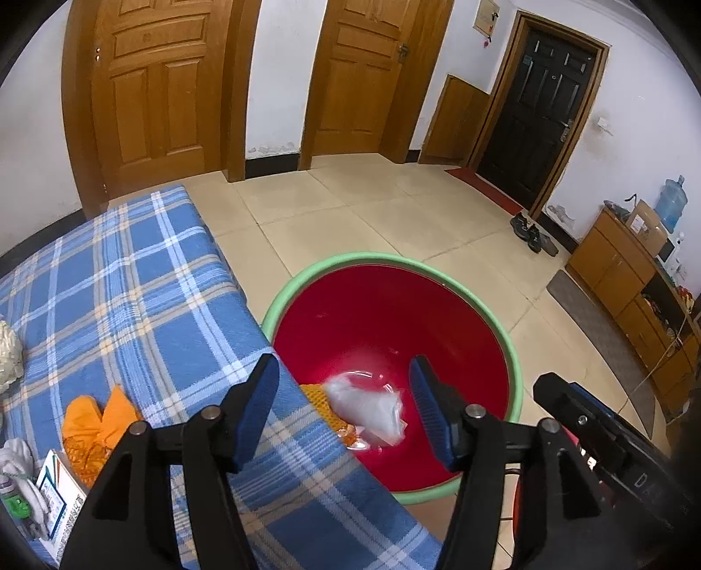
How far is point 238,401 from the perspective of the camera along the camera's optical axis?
0.081 meters

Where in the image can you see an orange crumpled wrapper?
(94, 421)

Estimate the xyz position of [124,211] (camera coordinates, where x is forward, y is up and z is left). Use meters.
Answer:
(0.232, 0.095, 0.270)

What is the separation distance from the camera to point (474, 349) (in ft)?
0.912

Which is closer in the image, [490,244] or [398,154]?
[490,244]

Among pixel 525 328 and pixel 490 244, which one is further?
pixel 490 244

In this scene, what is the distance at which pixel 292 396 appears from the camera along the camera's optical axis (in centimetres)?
15.4

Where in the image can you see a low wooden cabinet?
[630,280]

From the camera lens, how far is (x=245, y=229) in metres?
1.114

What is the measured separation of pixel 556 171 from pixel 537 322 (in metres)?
1.609

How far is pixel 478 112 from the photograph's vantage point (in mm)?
1966

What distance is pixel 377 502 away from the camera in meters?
0.118

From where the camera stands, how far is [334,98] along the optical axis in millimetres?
1500

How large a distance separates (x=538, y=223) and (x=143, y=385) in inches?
107.50

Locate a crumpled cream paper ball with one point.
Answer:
(9, 353)

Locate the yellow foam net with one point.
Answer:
(317, 396)

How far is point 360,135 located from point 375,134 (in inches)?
6.67

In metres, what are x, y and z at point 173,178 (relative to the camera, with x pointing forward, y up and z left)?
(1.281, 0.676, 1.051)

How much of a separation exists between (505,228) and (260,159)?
1720 millimetres

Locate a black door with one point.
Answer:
[548,109]

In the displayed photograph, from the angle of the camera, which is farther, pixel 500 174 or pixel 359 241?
pixel 500 174

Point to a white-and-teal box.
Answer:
(58, 493)

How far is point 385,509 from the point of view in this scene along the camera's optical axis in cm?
11.5
